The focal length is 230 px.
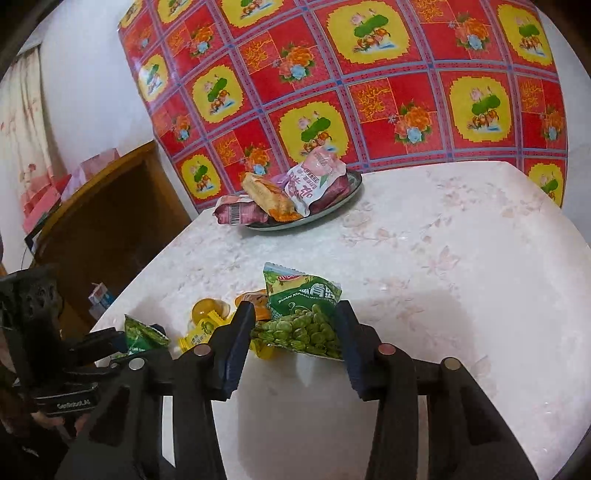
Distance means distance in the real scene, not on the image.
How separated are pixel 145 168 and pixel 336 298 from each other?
1.949 ft

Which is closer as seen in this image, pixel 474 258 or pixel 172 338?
pixel 474 258

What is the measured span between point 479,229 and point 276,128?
0.35 meters

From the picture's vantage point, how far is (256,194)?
9.82 inches

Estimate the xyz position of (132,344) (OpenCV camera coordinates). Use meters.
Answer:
(-0.139, 0.082, 0.142)

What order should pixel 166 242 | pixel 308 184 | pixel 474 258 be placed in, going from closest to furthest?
pixel 474 258 < pixel 308 184 < pixel 166 242

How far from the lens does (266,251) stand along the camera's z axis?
0.823 ft

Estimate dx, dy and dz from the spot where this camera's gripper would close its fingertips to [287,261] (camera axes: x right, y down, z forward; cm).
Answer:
(-1.0, -2.3, 9.1)

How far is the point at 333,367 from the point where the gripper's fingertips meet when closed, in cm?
4.1

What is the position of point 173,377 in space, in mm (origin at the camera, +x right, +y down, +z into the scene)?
(-45, 48, 64)

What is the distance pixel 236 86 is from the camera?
326mm

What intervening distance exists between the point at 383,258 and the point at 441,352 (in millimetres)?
93

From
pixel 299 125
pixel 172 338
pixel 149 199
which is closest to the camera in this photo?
pixel 172 338

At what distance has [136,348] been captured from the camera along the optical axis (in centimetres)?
14.1

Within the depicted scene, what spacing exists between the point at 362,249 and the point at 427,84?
11.01 inches

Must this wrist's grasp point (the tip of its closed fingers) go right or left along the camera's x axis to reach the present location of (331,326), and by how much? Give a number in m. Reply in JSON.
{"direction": "right", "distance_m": 0.018}

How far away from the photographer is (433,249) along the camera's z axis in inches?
6.16

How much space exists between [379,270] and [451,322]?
0.07m

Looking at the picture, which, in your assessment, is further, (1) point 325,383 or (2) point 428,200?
(2) point 428,200

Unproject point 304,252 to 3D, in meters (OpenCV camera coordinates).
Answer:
(0.008, 0.005, 0.222)

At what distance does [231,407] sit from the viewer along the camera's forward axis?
11.2cm

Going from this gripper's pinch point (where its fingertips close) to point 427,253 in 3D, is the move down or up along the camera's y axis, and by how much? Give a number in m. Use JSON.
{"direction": "up", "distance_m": 0.032}

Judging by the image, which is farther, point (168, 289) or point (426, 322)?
point (168, 289)

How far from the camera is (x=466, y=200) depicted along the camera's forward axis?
0.18 m

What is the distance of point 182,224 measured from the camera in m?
0.58

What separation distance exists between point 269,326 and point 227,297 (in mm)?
105

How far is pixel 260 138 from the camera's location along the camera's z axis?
1.266 ft
